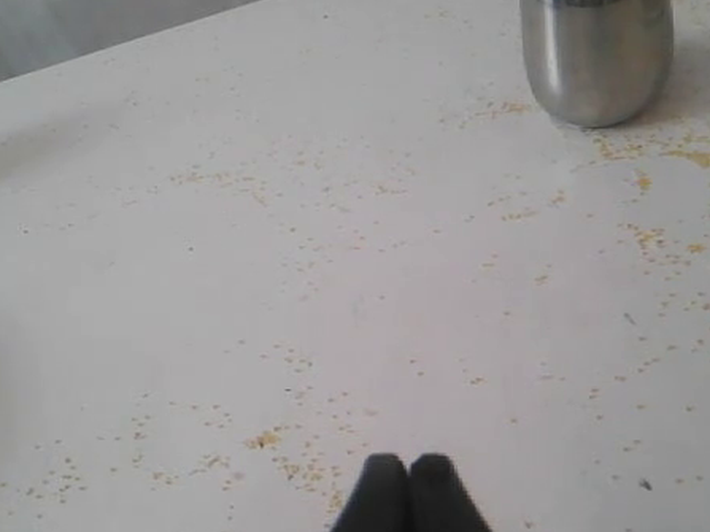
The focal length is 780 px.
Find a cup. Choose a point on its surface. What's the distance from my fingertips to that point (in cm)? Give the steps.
Where the fingertips would meet: pixel (407, 511), depth ≈ 12.0 cm
Cup: pixel (598, 16), depth ≈ 35.8 cm
Forward = object depth - fingertip depth = 35.8 - 12.0 = 23.8 cm
Right of the fingertips ≈ 9.0 cm
Down from the fingertips ≈ -16.2 cm
Distance = sqrt(forward^2 + right^2 + down^2) = sqrt(23.8^2 + 9.0^2 + (-16.2)^2) = 30.2 cm
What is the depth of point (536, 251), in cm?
35.1
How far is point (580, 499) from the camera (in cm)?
25.5
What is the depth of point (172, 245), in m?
0.431
